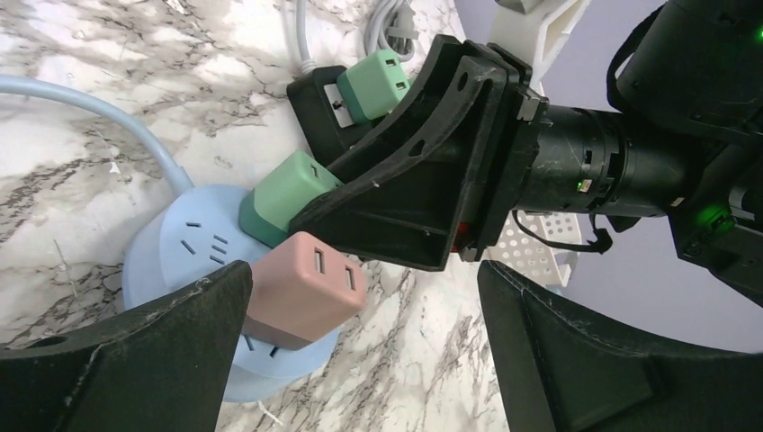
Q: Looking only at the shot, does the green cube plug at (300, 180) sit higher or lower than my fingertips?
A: The green cube plug at (300, 180) is higher in the shot.
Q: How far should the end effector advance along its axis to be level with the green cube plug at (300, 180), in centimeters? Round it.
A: Approximately 5 centimeters.
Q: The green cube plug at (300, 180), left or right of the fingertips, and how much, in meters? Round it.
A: Approximately 0.03 meters to the left.
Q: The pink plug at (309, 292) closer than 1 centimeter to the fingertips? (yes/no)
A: No.
